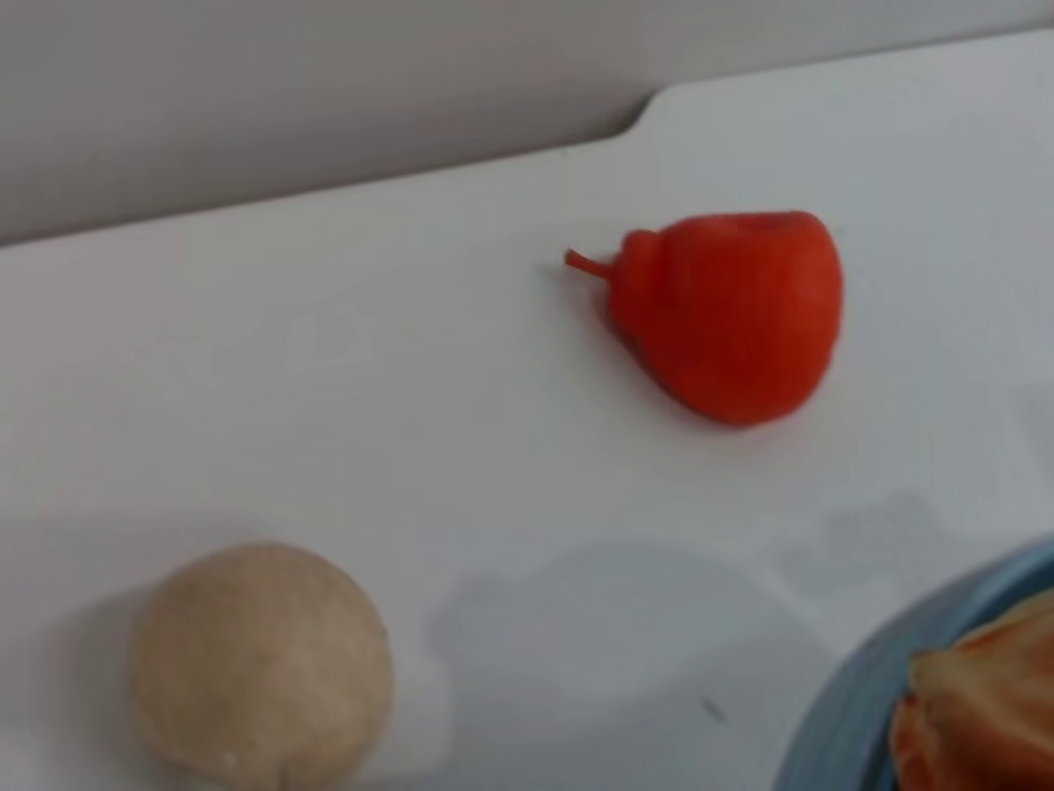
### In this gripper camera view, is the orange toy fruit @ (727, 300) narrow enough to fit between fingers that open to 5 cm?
no

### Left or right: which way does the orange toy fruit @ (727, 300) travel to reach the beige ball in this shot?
left

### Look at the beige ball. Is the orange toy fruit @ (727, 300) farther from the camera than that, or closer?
farther

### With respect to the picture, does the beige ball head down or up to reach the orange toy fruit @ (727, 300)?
up

